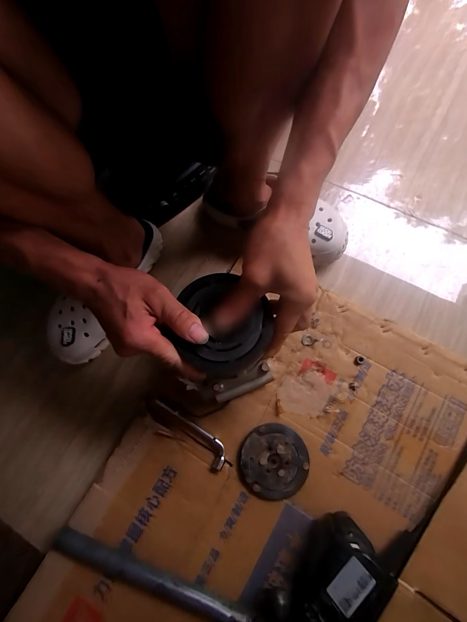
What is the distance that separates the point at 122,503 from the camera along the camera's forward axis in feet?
1.294

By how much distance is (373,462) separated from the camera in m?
0.405

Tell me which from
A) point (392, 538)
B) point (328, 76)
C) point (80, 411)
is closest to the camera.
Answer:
point (328, 76)

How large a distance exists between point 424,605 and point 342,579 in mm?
163

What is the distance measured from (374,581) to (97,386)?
45.6cm

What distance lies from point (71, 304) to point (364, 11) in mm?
487

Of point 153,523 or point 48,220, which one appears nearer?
point 48,220

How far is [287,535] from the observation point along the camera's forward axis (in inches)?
15.28

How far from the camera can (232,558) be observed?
0.382 m

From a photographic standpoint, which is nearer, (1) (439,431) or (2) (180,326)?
(2) (180,326)

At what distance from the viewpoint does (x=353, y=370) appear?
441 mm

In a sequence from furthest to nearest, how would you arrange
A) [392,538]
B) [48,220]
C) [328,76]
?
1. [392,538]
2. [48,220]
3. [328,76]

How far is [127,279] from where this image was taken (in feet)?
0.853

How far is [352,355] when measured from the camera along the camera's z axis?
1.462 feet

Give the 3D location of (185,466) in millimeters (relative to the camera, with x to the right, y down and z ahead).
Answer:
(-73, 235, 410)

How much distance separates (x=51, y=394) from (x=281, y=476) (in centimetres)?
39.8

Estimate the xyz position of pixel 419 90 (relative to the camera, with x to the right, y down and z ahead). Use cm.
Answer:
(40.4, -47.9, 58.9)

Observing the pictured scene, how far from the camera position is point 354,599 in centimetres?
30.1

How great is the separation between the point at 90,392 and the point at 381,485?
478 mm

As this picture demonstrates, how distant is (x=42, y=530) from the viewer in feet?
1.286

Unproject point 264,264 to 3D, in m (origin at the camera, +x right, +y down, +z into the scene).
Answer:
(0.028, -0.042, 0.240)

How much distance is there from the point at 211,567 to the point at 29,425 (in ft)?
1.158
